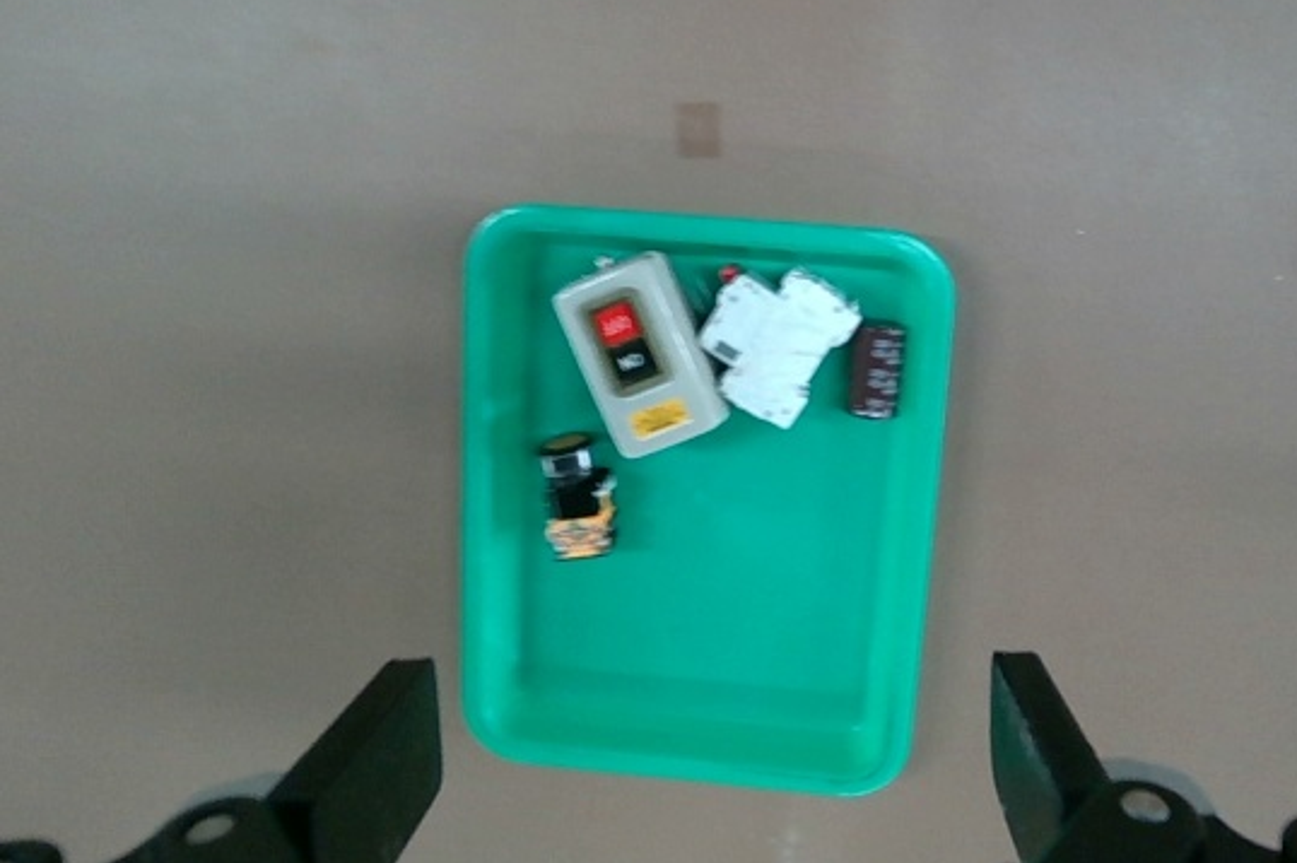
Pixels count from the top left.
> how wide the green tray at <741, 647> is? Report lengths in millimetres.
roughly 262 mm
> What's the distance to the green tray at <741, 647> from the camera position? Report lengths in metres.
roughly 0.560 m
